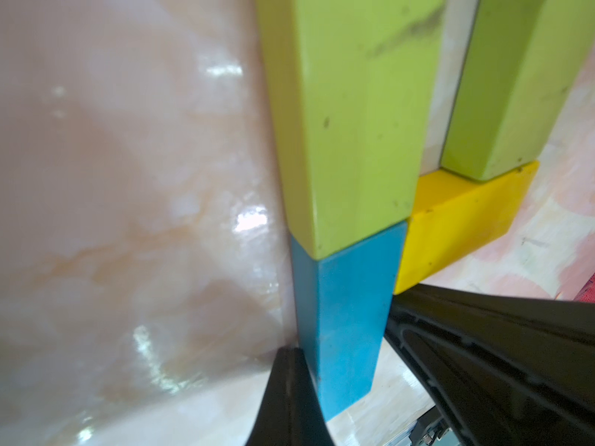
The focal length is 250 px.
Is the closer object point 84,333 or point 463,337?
point 84,333

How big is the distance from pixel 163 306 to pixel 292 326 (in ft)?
0.148

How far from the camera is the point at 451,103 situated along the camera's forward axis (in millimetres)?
74

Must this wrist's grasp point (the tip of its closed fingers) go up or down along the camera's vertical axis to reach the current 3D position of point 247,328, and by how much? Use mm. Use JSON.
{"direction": "up", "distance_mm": 18}

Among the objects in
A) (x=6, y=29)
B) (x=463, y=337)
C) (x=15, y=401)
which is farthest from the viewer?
(x=463, y=337)

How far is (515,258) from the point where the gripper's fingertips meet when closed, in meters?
0.168

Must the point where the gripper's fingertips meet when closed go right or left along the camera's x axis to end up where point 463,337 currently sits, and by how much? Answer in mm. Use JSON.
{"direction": "right", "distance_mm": 51}

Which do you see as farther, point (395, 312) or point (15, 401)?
point (395, 312)

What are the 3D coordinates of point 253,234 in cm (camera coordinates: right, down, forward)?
(-1.1, 0.3, 6.3)

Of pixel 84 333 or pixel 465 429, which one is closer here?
pixel 84 333

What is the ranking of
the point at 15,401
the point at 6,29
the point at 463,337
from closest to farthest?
the point at 6,29
the point at 15,401
the point at 463,337

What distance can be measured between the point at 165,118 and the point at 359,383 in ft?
0.355

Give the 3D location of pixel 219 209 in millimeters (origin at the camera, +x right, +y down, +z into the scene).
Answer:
(-17, -3, 55)

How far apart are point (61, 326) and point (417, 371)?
10.8 centimetres

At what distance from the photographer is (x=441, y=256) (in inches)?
3.30

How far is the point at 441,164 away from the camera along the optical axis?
0.084m

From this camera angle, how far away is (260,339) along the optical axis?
0.276 feet

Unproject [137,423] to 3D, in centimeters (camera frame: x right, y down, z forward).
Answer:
(-4.9, 5.7, 7.5)

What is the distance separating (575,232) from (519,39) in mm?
247

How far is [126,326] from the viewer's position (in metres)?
0.058

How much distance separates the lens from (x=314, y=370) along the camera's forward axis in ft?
0.279

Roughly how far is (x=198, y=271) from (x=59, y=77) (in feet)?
0.135

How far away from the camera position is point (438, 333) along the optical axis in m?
0.083

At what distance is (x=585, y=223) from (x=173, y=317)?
0.315m

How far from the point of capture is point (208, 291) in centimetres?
6.4

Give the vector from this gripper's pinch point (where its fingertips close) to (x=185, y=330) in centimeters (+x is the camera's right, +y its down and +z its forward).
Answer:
(-2.8, -2.2, -2.9)

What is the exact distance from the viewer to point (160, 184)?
1.85 inches
